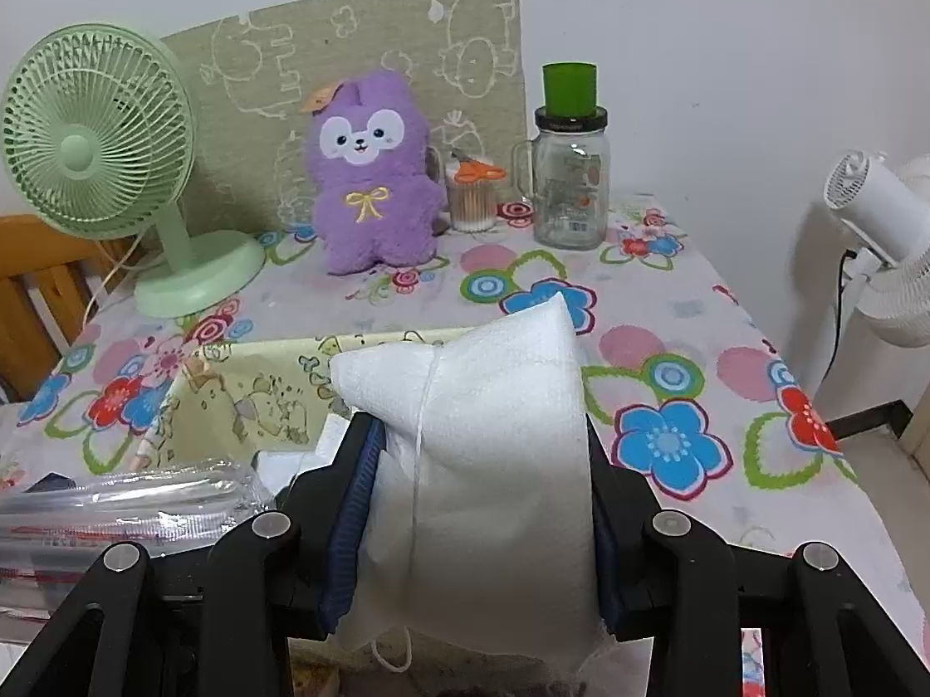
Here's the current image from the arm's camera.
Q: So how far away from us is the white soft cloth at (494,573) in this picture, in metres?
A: The depth is 0.083m.
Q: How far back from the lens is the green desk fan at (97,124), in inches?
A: Depth: 13.0in.
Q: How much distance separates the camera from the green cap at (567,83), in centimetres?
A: Roughly 43.7cm.
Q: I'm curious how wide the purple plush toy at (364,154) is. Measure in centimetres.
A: Around 11.6cm, I'd say.
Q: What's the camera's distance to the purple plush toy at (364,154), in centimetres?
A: 49.3cm from the camera.
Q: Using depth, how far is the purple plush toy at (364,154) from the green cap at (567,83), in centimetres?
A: About 21.0cm.
